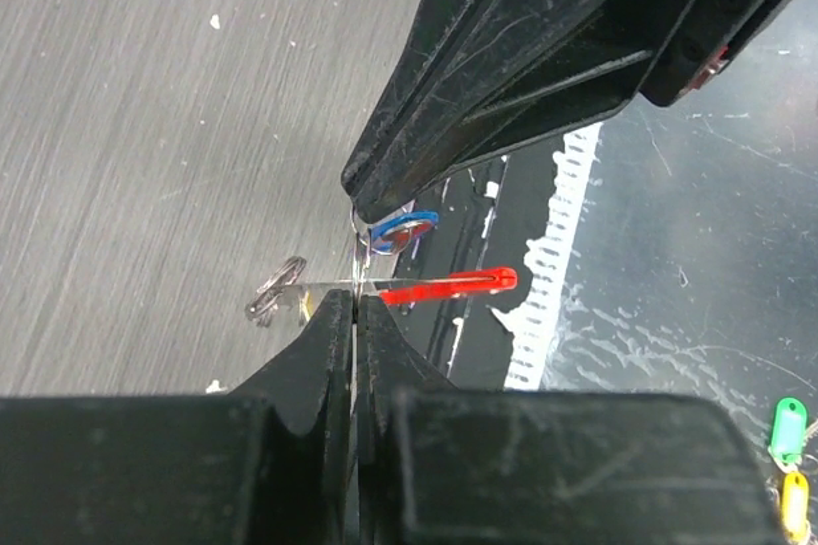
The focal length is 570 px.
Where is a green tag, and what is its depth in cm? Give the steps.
Position in the image: (788, 435)
Endpoints: (783, 461), (795, 399)
Span in the image = √((795 − 783)² + (461 − 399)²) = 63 px
Physical span ≈ 4.9 cm
Distance = focal length × physical span ÷ span in the image = 570 × 4.9 ÷ 63 = 44.3 cm
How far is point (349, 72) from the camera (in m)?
0.455
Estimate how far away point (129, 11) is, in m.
0.445
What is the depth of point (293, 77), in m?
0.450
